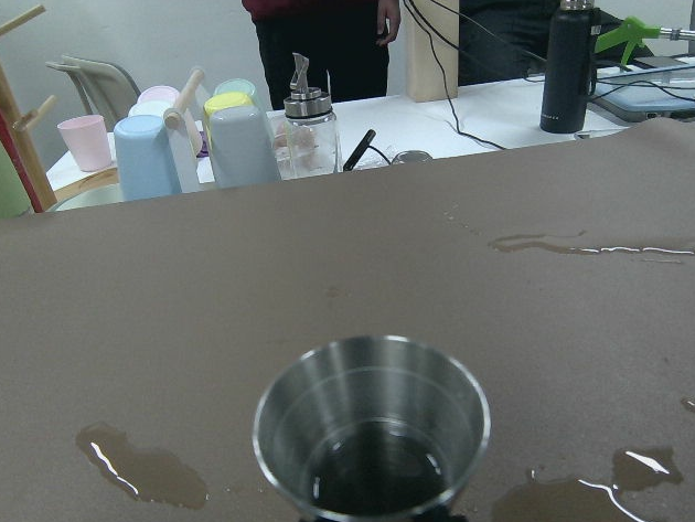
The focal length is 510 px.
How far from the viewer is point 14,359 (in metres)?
0.314

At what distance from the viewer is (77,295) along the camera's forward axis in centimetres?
37.0

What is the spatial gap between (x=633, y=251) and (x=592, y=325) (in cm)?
9.4

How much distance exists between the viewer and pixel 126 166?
54.0 centimetres

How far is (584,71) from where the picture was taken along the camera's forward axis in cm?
81.1

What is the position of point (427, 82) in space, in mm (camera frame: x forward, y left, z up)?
(1085, -168, 376)

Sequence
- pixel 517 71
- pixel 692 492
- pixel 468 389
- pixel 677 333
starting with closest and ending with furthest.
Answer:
pixel 468 389 → pixel 692 492 → pixel 677 333 → pixel 517 71

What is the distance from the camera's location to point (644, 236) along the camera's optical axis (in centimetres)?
37.2

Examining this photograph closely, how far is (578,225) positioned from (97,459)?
353 millimetres

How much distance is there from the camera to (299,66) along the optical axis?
1.768 ft

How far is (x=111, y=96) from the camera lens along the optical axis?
4.166ft

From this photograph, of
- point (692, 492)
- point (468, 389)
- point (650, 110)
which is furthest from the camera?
point (650, 110)

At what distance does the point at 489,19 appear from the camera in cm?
135.2

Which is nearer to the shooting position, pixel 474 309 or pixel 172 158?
pixel 474 309

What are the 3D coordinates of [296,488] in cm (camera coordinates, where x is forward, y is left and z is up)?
(12.6, 1.3, -5.6)

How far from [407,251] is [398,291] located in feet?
0.172

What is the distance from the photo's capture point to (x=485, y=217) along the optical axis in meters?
0.416

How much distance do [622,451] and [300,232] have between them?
277mm

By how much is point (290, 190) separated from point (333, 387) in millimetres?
381

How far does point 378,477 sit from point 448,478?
2.1cm

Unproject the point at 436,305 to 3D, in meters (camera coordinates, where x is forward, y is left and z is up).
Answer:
(0.324, -0.056, -0.028)

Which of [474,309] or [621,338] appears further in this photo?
[474,309]

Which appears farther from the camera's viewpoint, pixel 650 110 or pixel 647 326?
pixel 650 110
